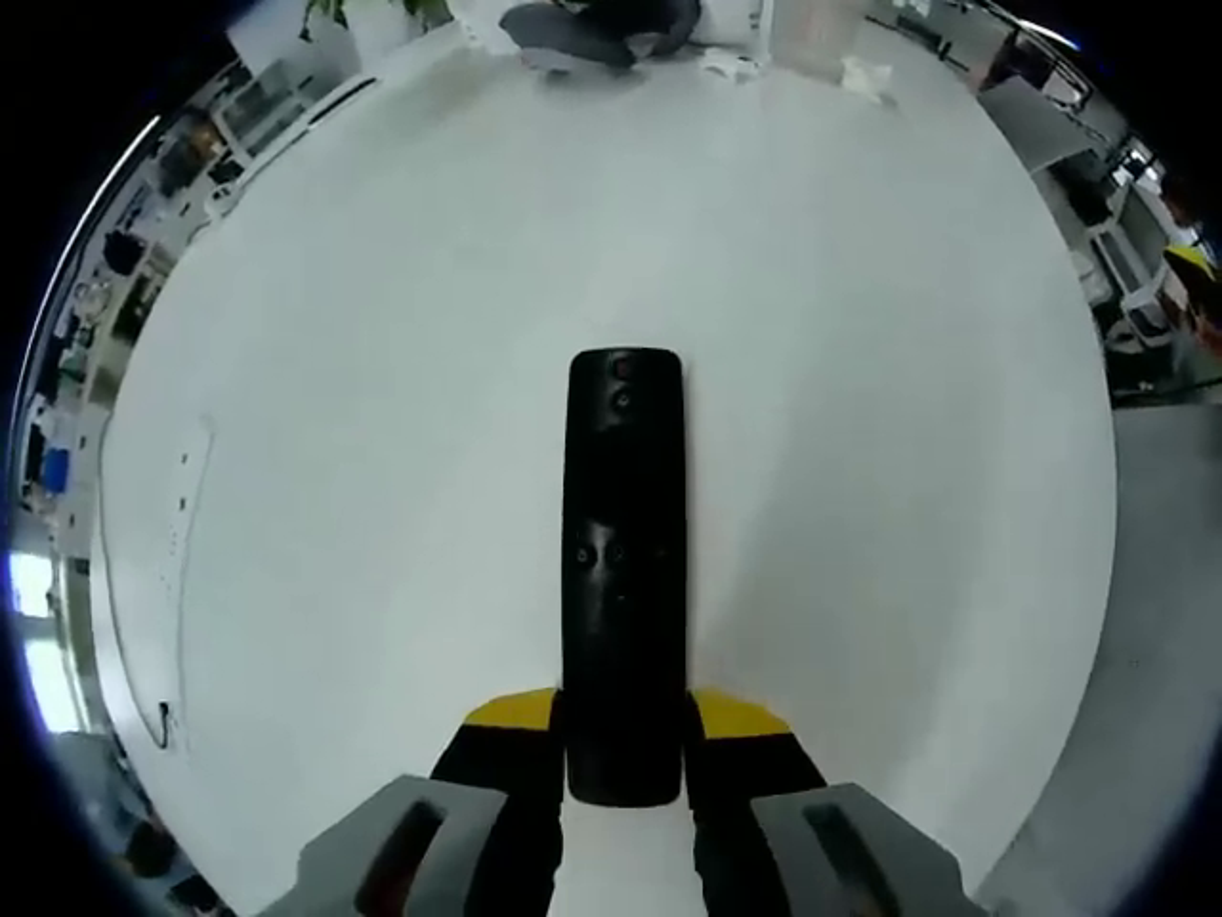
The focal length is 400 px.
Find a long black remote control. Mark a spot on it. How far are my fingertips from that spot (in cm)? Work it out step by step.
Where the fingertips would meet: pixel (624, 648), depth ≈ 12.4 cm
Long black remote control: pixel (625, 457), depth ≈ 10.9 cm
Forward = object depth - fingertip depth = 10.9 - 12.4 = -1.5 cm
Right of the fingertips ≈ 0.1 cm
Down from the fingertips ≈ -6.0 cm
Total distance = √(forward² + right² + down²) = √((-1.5)² + 0.1² + (-6.0)²) = 6.2 cm
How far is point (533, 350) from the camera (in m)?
0.14
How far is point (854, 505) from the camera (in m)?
0.13
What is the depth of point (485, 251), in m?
0.15
